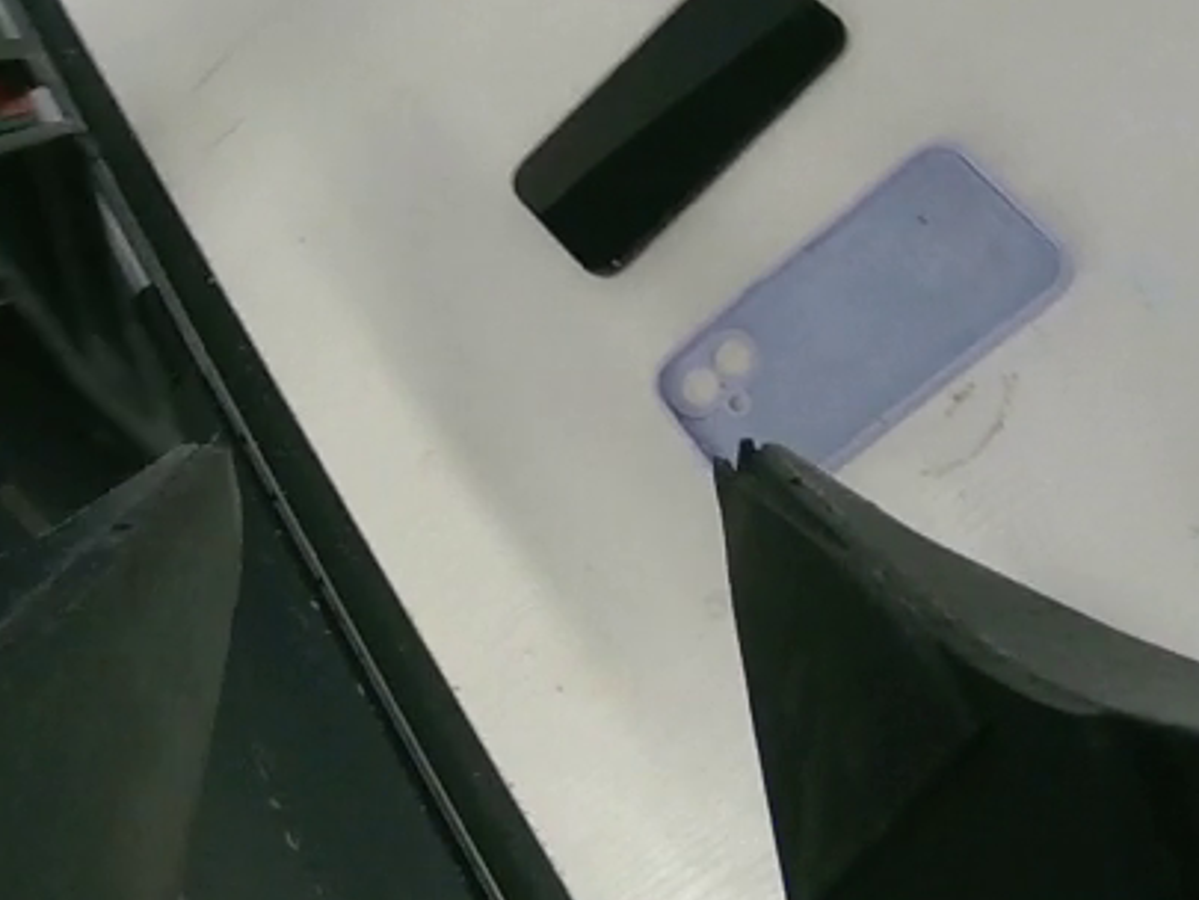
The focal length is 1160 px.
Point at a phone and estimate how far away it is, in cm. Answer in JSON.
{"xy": [741, 48], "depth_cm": 47.9}
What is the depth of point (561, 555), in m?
0.469
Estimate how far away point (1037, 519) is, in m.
0.393
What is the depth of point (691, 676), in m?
0.434
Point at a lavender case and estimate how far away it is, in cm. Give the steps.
Pixel: (934, 270)
Edges: (708, 451), (1013, 202)
Size in the image = √((1013 − 708)² + (451 − 202)²) = 394 px
Actual size ≈ 14.5 cm
Depth = focal length × actual size ÷ size in the image = 1160 × 14.5 ÷ 394 = 42.7 cm
